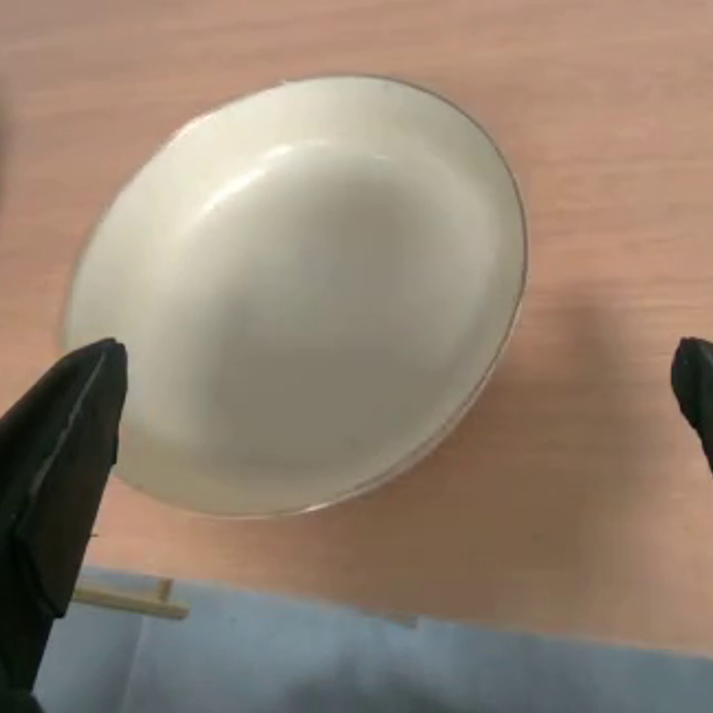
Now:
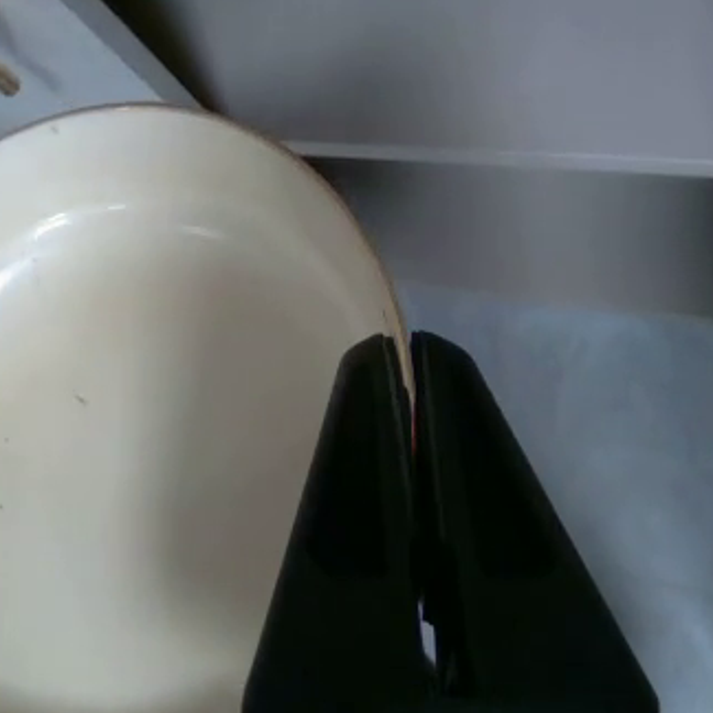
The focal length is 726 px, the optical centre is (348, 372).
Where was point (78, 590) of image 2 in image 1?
out of view
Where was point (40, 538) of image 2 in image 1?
out of view
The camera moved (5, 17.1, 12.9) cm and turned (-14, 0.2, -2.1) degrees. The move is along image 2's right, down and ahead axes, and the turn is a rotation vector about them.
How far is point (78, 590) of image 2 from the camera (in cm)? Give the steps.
Same point in image 1: out of view, so can't triangulate
Estimated depth ~ 14.9 cm
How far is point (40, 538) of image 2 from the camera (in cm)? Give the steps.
Same point in image 1: out of view, so can't triangulate
Estimated depth ~ 15.3 cm
